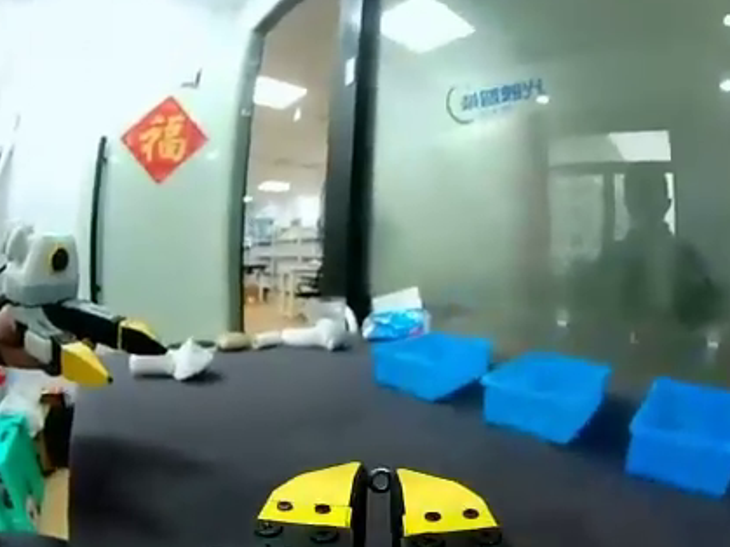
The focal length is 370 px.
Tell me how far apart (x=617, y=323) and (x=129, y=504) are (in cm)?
67.6

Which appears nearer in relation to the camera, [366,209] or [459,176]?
[459,176]

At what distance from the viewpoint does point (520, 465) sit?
0.912ft

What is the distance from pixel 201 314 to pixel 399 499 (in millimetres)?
1789

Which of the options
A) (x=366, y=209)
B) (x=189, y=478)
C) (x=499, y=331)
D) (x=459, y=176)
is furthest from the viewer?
(x=366, y=209)

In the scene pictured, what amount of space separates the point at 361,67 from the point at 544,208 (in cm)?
69.3

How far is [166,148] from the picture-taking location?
1.52 meters

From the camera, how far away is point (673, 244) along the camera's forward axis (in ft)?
1.39

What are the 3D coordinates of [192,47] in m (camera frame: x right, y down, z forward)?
(-0.905, -1.184, 1.509)

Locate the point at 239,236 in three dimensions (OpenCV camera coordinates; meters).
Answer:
(-0.627, -0.191, 1.770)

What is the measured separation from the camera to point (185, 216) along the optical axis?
5.276 ft

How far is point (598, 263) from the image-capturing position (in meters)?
0.53

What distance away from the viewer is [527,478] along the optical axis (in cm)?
25.6

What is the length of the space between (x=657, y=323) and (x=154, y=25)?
90.01 inches

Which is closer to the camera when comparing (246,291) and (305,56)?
(305,56)

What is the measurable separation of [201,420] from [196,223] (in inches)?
58.46

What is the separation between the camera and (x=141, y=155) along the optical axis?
1.46m

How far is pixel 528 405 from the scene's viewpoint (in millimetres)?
336

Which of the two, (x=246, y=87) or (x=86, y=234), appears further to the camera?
(x=246, y=87)

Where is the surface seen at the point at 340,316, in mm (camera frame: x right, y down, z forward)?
(-54, 95, 817)

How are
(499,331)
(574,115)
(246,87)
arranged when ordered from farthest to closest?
(246,87) → (499,331) → (574,115)

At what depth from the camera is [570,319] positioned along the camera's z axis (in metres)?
0.57

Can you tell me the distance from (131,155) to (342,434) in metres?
1.69
